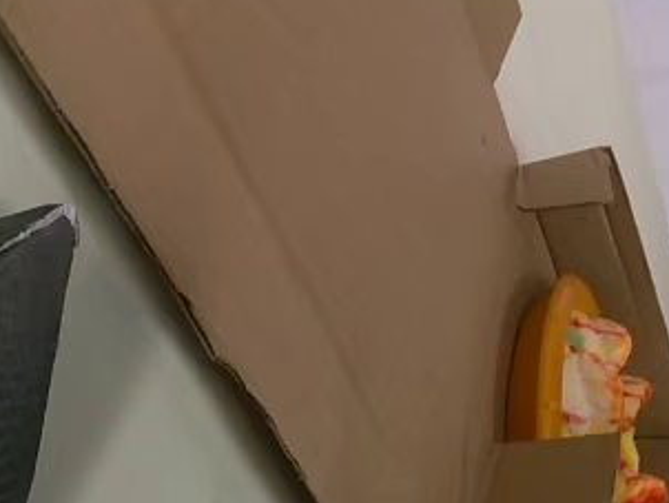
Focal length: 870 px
Q1. depth from camera for the lid at (233, 60)
A1. 0.152 m

Q2. quick q: the spot at (340, 313) farther from cam than the spot at (229, 14)? (Y/N)
A2. Y

Q3. which one is more distant the spot at (402, 371) or the spot at (495, 393)
A3. the spot at (495, 393)

Q4. Please tell me the depth of the spot at (435, 448) as seen from the camera.
A4. 0.223 m

